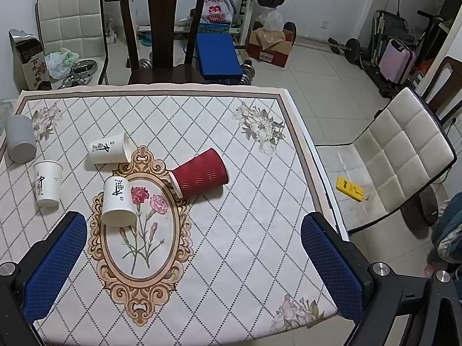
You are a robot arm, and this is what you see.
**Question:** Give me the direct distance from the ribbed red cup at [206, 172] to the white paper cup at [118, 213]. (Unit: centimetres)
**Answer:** About 19.6 cm

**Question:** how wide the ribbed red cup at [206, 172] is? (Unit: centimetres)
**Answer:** About 7.4 cm

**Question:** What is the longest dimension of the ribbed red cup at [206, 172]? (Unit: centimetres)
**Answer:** About 11.3 cm

